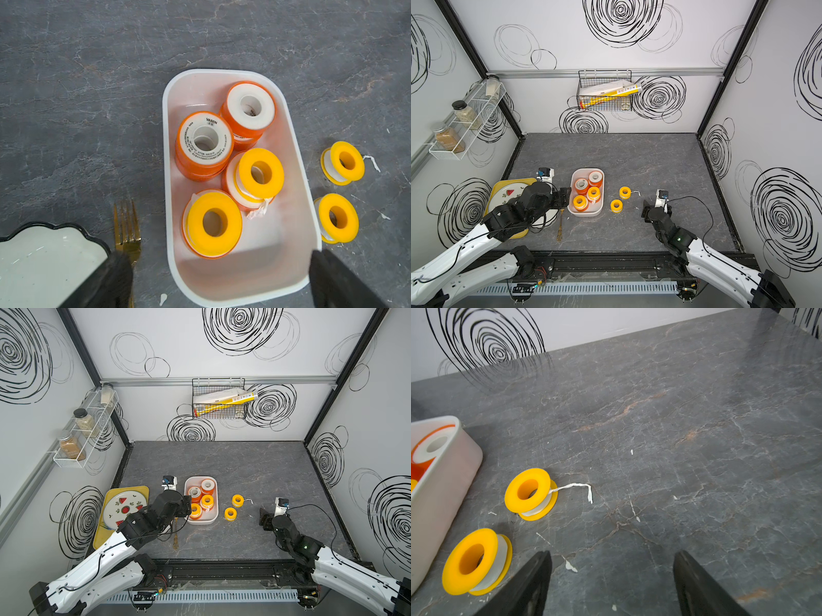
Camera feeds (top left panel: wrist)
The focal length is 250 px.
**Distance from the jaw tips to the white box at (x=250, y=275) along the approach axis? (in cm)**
11.8 centimetres or so.

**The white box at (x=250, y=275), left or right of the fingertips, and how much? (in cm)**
3.6 centimetres to the right or so.

